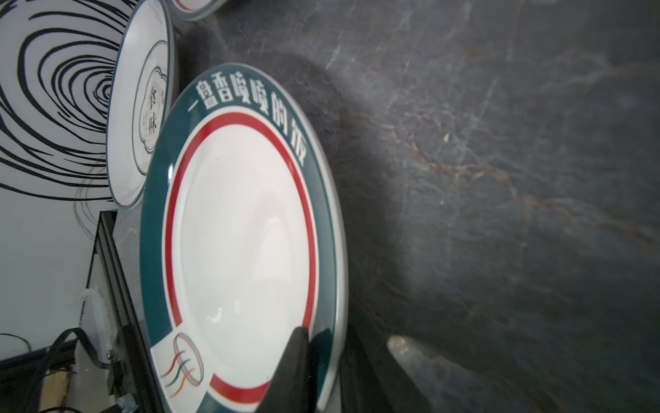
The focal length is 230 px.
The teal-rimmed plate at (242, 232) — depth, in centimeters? Its depth is about 13.6 centimeters.
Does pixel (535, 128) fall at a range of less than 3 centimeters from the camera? No.
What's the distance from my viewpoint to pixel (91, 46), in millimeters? That's 296 millimeters.
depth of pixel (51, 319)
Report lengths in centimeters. I'd estimate 42.9 centimeters.
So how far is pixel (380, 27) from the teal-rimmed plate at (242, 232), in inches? roughly 4.7 inches
